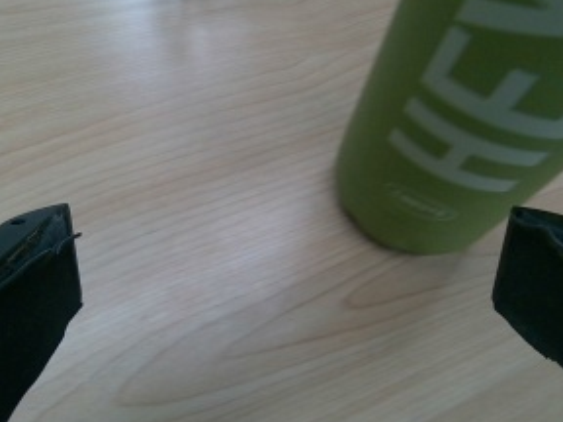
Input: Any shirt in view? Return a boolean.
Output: False
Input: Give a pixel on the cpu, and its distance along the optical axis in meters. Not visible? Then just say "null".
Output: null
Input: What distance is there between point (90, 49) and point (290, 376)? Use a full sentence.
Output: A string stretched from point (90, 49) to point (290, 376) would measure 0.194 metres.
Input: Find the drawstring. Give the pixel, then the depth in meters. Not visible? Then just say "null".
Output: null
